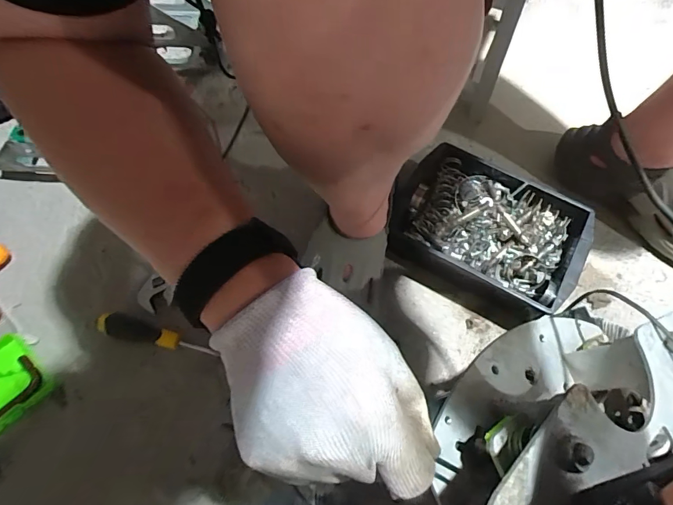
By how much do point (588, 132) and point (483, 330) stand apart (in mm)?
340

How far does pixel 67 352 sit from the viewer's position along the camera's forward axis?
557 mm

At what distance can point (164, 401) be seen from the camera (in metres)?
0.540

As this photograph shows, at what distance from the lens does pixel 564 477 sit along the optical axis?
0.206 m

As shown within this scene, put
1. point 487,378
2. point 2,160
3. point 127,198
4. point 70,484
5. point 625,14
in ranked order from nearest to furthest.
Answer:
point 127,198, point 487,378, point 70,484, point 2,160, point 625,14

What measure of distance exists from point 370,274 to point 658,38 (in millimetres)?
853

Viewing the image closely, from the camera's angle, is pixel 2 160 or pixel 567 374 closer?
pixel 567 374

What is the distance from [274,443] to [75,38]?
247 mm

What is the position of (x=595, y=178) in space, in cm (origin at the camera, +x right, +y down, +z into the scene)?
(38.7, -11.1, 57.4)

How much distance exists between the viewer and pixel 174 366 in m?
0.561

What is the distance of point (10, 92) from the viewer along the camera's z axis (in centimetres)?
26.0

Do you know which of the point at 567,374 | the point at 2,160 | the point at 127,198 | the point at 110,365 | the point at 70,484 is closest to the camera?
the point at 127,198

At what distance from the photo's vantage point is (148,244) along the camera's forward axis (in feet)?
0.804

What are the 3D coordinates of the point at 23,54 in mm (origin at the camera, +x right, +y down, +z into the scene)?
(-177, -113, 254)

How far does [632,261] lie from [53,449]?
0.801m

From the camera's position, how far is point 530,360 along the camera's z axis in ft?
1.082

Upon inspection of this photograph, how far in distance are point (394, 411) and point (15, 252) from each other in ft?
2.102

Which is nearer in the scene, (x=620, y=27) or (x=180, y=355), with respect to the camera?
(x=180, y=355)

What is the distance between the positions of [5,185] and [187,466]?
1.686ft

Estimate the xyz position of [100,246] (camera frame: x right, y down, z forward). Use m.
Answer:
(-0.330, -0.008, 0.615)

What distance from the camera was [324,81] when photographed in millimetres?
194

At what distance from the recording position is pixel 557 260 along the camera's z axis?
532mm
